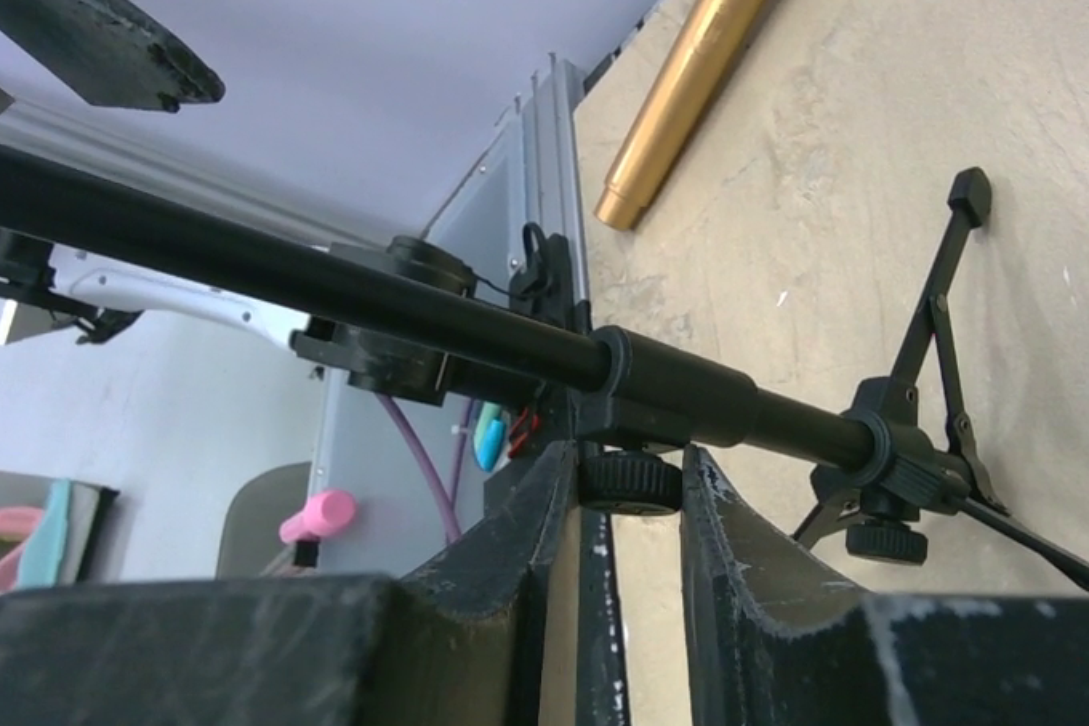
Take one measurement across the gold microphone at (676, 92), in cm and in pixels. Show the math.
True size ≈ 3.2 cm
Endpoints: (655, 81), (704, 108)
Size in pixels = √((704 - 655)² + (108 - 81)²) = 56 px
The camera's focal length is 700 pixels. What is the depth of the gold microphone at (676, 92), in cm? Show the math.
Depth = focal length × true size / size in pixels = 700 × 3.2 / 56 = 40.0 cm
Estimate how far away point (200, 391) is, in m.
1.749
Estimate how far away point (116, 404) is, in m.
1.644
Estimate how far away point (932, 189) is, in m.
0.276
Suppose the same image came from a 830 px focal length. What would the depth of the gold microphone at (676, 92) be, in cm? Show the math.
Depth = focal length × true size / size in pixels = 830 × 3.2 / 56 = 47.4 cm
